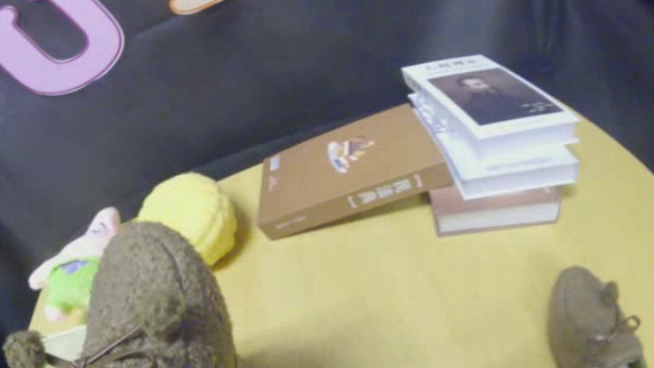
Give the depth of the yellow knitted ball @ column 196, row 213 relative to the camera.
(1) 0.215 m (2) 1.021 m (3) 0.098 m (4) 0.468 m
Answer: 4
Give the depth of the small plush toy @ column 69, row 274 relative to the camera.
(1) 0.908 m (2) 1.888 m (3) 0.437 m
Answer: 3
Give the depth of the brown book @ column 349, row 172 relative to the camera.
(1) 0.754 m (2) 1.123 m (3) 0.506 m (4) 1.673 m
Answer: 3
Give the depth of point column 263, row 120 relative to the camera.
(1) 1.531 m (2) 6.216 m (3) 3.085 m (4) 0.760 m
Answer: 4
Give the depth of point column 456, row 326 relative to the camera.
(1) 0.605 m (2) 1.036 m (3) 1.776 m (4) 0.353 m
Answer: 4
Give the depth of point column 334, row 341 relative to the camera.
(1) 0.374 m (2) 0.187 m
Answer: 1
